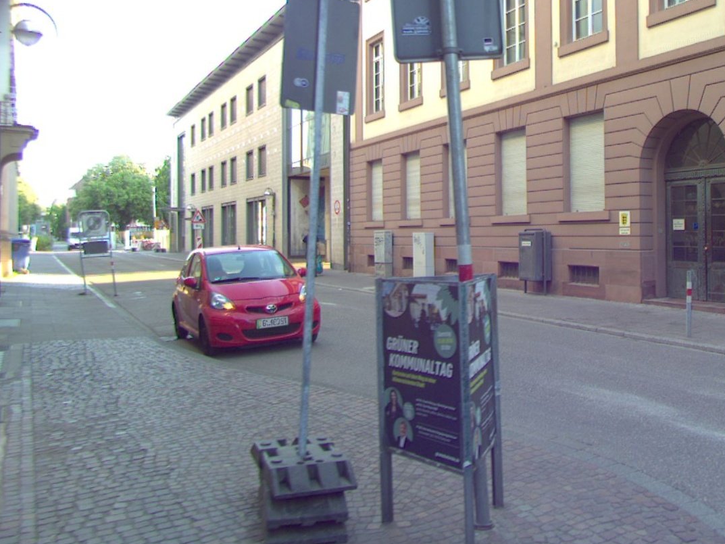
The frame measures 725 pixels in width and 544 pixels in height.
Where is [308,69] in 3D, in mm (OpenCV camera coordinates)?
(-292, -1072, 3707)

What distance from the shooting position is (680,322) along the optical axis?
34.2ft

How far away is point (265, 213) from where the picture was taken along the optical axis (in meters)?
36.2

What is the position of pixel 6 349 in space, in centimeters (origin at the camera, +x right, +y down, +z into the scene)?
(-461, 95, 964)

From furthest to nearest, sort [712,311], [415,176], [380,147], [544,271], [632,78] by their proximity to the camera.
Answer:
[380,147] > [415,176] > [544,271] > [632,78] > [712,311]

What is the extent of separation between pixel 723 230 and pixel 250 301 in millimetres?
10940

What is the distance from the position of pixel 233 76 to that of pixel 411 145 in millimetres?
23511

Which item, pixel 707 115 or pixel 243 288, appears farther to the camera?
pixel 707 115

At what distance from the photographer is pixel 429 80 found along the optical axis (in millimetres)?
20596

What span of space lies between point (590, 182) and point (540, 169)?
1.53m

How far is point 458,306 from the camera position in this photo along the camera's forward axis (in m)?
14.5

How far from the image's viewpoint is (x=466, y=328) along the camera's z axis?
10738 millimetres

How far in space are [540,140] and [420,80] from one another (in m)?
6.50

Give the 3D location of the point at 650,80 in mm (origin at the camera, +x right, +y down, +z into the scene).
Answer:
(5752, -3663, 12581)

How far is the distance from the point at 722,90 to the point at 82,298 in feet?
50.6

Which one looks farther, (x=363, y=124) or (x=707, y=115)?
(x=363, y=124)

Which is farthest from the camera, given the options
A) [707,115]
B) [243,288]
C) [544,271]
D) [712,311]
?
[544,271]

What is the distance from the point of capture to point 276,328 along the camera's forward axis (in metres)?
9.51

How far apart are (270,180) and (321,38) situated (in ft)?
106

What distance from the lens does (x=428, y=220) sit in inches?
821

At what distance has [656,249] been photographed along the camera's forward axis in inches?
517

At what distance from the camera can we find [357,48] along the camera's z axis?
377 centimetres

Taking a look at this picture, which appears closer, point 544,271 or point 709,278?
point 709,278
